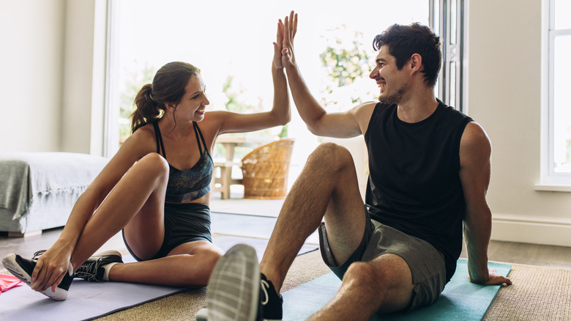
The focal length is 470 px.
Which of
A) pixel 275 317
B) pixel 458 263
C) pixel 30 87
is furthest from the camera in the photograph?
pixel 30 87

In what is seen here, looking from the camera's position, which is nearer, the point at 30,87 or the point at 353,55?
the point at 30,87

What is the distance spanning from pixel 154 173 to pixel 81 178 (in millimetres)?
2028

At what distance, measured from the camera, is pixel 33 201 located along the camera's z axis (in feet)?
9.39

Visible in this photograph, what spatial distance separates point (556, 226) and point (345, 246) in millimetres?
2138

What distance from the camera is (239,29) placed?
23.6 feet

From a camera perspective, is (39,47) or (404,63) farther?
(39,47)

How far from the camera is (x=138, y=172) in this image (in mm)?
1528

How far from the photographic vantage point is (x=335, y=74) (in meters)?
6.43

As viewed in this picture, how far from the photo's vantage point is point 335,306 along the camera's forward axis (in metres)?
1.00

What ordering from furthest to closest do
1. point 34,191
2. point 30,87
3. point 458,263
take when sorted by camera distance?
point 30,87 > point 34,191 > point 458,263

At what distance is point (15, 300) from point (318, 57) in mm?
5516

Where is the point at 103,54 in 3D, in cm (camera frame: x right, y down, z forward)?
(-191, -111, 493)

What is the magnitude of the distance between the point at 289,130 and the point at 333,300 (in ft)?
19.5

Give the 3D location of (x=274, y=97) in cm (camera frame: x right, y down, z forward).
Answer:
(-4, -26, 195)

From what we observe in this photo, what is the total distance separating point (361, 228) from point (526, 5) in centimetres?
241

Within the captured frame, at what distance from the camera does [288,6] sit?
683cm

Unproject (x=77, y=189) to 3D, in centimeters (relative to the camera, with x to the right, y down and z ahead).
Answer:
(-144, 20, 325)

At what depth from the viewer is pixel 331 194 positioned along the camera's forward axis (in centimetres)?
128

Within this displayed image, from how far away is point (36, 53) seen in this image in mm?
4770

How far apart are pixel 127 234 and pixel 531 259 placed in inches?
78.4

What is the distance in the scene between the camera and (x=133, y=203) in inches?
59.9

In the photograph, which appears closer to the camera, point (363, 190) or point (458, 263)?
point (458, 263)
